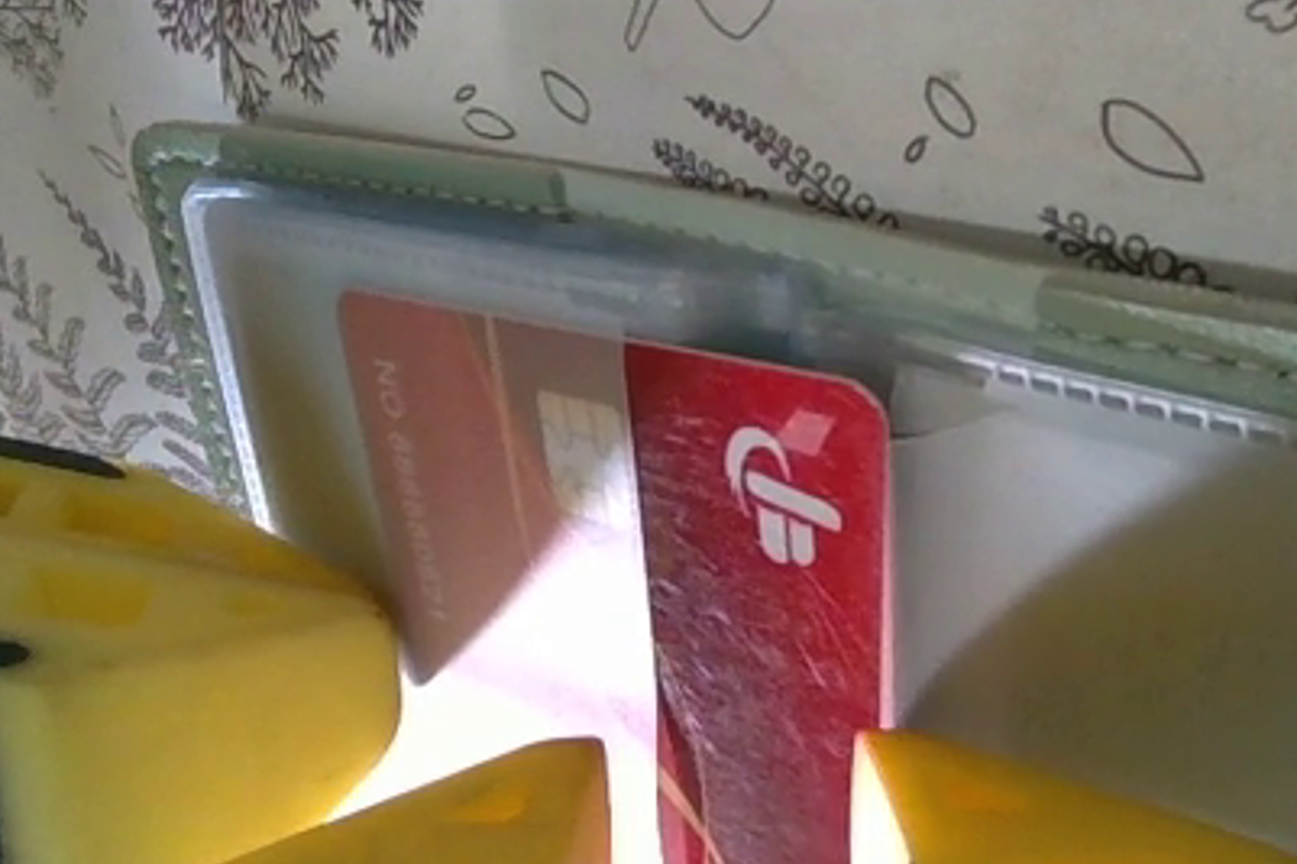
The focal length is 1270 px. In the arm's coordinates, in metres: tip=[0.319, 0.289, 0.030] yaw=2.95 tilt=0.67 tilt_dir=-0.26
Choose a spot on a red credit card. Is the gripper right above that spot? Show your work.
Red credit card: pixel (761, 461)
Spot straight below the gripper: (786, 743)
Error right in the picture ≈ -0.002 m
Error up in the picture ≈ 0.025 m
Picture right, in the arm's axes = (cos(yaw), sin(yaw)) = (cos(2.95), sin(2.95)) = (-0.982, 0.190)
Picture up, in the arm's axes = (-sin(yaw), cos(yaw)) = (-0.190, -0.982)
Move = error right × picture right + error up × picture up = -0.002 × (-0.982, 0.190) + 0.025 × (-0.190, -0.982) = (-0.003, -0.025) m
Goal = tip + move = (0.319, 0.289) + (-0.003, -0.025) = (0.316, 0.264) m
Distance to move = √((-0.003)² + (-0.025)²) = 0.025 m
Lined up (within 0.02 m)? 0.025 ≥ 0.02, so no
